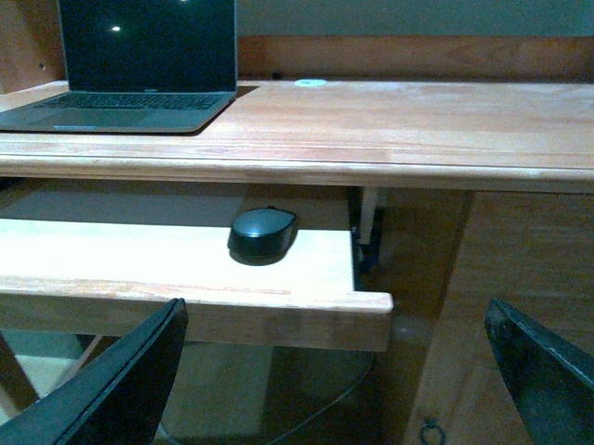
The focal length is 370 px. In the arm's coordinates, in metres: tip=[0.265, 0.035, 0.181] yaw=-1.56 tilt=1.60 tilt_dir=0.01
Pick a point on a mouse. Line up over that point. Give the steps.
Mouse: at (263, 234)
Going straight down, the gripper lands: below the picture
Offset right in the picture ~ -0.046 m
Offset up in the picture ~ 0.227 m
Picture right, in the arm's axes = (cos(yaw), sin(yaw)) = (cos(-1.56), sin(-1.56)) = (0.011, -1.000)
Picture up, in the arm's axes = (-sin(yaw), cos(yaw)) = (1.000, 0.011)
Move = offset right * picture right + offset up * picture up = -0.046 * (0.011, -1.000) + 0.227 * (1.000, 0.011) = (0.226, 0.048) m
Target = tip + move = (0.265, 0.035) + (0.226, 0.048) = (0.491, 0.083) m
Distance to move = sqrt(0.226**2 + 0.048**2) = 0.231 m
Already lined up (within 0.02 m)? 0.231 >= 0.02, so no
